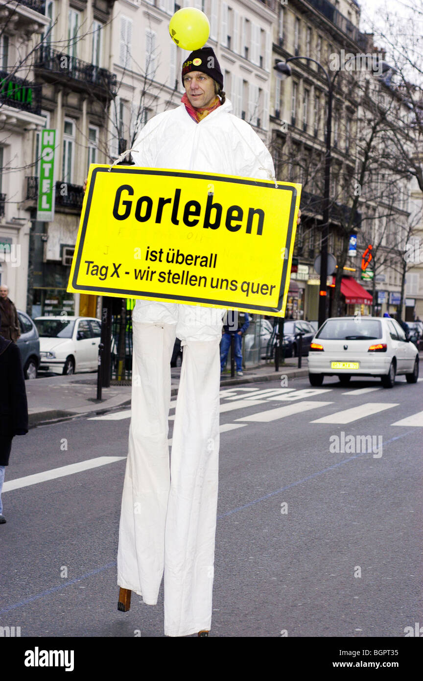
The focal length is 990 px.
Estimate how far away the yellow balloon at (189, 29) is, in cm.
405.5
